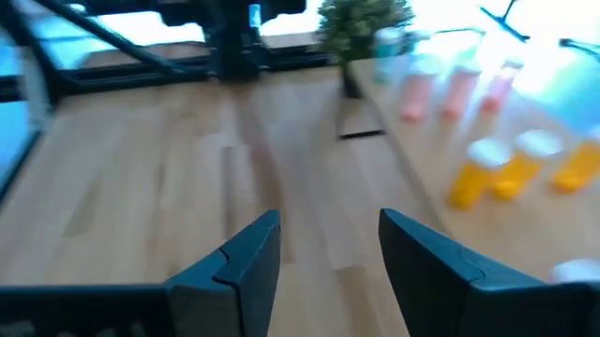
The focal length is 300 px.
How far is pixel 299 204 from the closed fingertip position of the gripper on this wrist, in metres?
0.34

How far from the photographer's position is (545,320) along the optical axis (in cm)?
4.3

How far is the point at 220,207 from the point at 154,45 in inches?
21.82

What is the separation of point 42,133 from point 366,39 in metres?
0.59

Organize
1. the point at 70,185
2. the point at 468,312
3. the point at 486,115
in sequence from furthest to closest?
the point at 70,185, the point at 486,115, the point at 468,312

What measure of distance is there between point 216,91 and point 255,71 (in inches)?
3.77

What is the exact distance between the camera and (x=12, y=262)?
0.38 m

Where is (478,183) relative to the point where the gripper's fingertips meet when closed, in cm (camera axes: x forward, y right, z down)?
(12.8, 12.5, -0.7)

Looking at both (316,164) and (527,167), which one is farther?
(316,164)

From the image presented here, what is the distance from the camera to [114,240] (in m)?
0.41

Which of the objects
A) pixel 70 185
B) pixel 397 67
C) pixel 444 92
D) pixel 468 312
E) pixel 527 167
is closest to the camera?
pixel 468 312

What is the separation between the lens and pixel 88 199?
17.63 inches

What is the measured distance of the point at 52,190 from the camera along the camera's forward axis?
0.46 m

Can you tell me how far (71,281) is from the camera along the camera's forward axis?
0.37 m

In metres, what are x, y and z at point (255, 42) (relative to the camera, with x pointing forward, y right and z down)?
(0.651, -0.108, -0.273)

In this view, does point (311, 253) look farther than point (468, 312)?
Yes

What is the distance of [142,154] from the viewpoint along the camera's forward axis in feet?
1.68

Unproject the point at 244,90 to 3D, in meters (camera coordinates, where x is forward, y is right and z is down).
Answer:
(0.637, -0.129, -0.166)

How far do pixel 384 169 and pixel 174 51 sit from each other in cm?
59.5

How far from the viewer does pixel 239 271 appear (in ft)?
0.20

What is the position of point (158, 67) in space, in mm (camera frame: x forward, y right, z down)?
(622, -302, -210)

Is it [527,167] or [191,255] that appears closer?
[527,167]

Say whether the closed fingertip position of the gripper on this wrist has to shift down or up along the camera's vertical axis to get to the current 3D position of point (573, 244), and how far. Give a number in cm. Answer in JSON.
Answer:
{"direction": "down", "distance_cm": 4.2}

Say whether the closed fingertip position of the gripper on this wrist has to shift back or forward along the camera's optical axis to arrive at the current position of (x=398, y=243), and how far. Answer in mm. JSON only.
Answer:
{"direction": "back", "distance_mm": 21}

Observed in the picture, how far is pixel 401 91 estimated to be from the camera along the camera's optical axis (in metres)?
0.38

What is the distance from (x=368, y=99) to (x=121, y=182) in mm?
393

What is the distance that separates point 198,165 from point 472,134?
39.5cm
